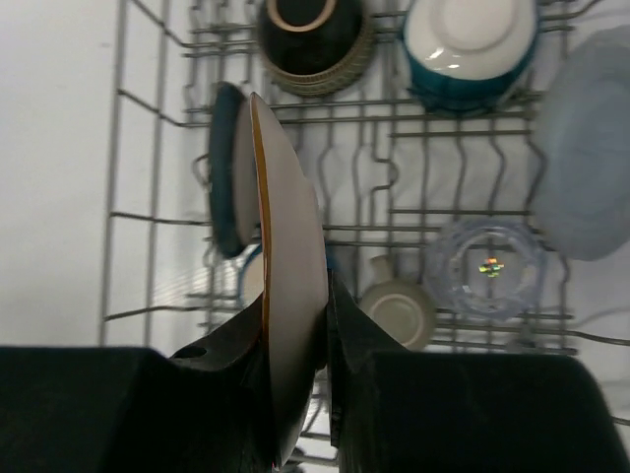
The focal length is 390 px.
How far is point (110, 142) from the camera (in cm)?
41.5
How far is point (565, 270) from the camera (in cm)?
32.1
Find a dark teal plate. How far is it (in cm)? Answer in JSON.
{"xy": [227, 188], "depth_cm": 25.5}
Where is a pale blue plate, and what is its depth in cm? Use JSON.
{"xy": [588, 188], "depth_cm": 26.5}
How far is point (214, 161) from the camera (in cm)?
24.7
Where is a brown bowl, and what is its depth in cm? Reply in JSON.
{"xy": [313, 30], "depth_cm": 30.5}
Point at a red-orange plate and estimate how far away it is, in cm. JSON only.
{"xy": [287, 247], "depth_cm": 10.4}
